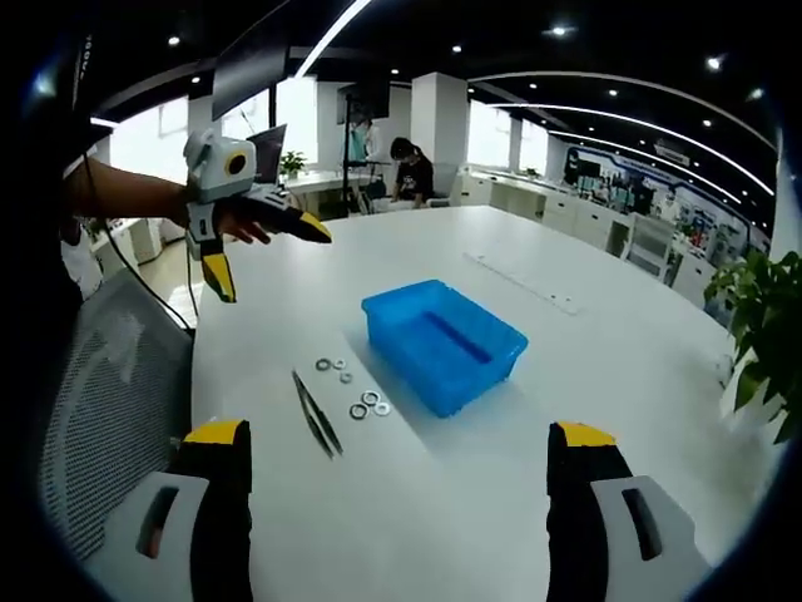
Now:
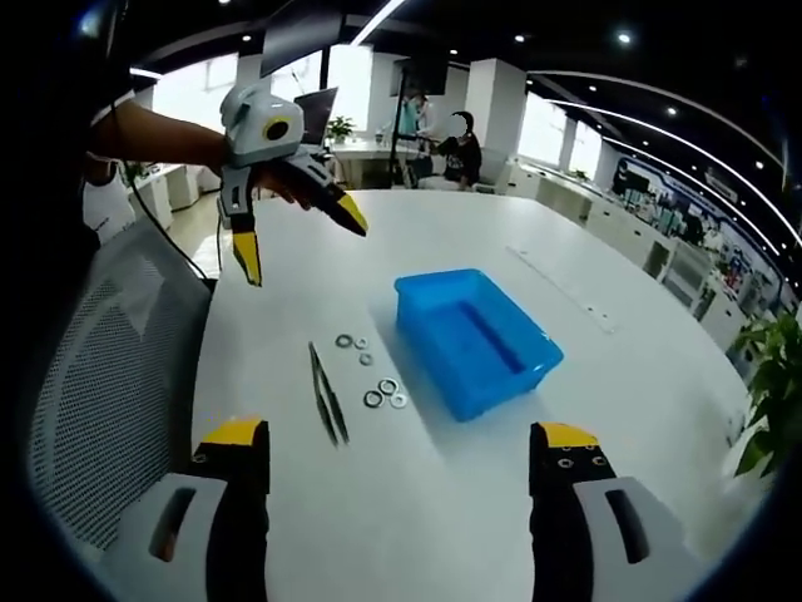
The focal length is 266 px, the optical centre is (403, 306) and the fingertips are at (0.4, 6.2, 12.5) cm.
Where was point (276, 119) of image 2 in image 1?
[235, 154]
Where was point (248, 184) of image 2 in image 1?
[213, 219]
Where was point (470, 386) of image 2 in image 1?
[445, 385]
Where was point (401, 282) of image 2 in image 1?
[368, 302]
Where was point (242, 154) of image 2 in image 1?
[207, 190]
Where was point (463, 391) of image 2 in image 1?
[439, 391]
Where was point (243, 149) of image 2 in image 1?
[208, 185]
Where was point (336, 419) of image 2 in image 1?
[328, 435]
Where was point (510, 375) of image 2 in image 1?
[481, 368]
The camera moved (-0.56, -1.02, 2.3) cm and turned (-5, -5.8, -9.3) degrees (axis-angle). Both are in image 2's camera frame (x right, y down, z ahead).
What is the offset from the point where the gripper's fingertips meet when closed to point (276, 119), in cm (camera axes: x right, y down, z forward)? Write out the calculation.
Same point in image 1: (235, 154)
Lens distortion: too large to triangulate
Estimated depth: about 17.3 cm
Right of the camera: about -11.3 cm
Down from the camera: about -16.7 cm
Offset = (right, down, depth) - fingertips = (-11.3, -16.7, 17.3) - (0.4, 6.2, 12.5) = (-11.7, -22.9, 4.8) cm
If I closed now, would that point be between the fingertips? no
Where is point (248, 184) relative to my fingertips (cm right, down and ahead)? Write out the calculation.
Same point in image 1: (213, 219)
Lens distortion: too large to triangulate
Estimated depth: about 21.4 cm
Right of the camera: about -15.6 cm
Down from the camera: about -12.3 cm
Offset = (right, down, depth) - fingertips = (-15.6, -12.3, 21.4) - (0.4, 6.2, 12.5) = (-16.0, -18.5, 8.9) cm
If I closed now, would that point be between the fingertips? no
